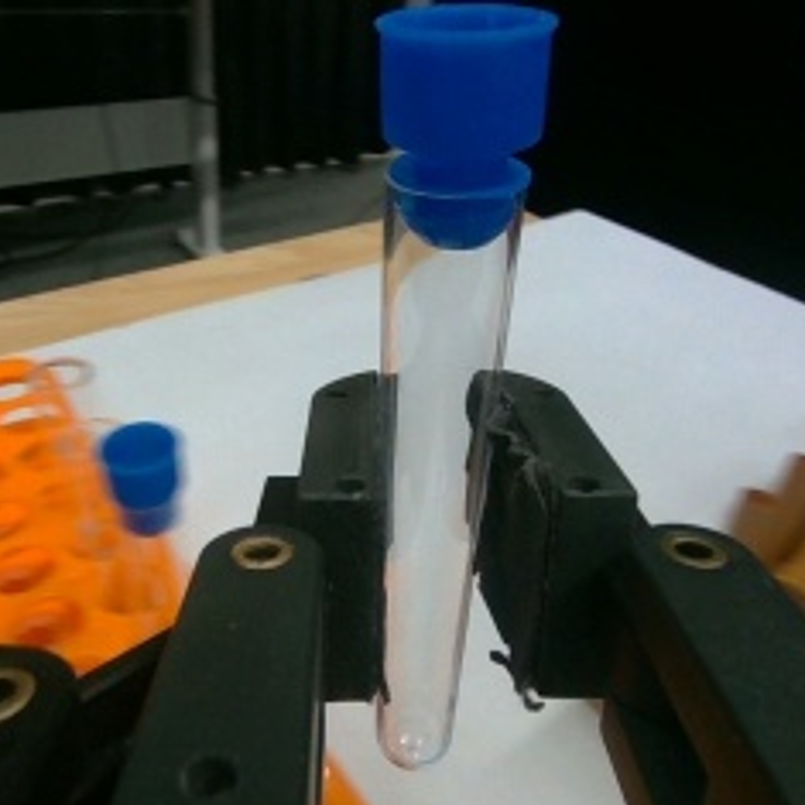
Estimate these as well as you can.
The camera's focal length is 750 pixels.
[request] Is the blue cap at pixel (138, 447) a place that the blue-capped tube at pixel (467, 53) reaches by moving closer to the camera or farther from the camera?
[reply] Farther
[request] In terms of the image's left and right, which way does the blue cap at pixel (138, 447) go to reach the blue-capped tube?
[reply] Right
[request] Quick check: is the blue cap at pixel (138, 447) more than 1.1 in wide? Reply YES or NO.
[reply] NO
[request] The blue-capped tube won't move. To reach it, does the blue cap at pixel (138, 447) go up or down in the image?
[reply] Up
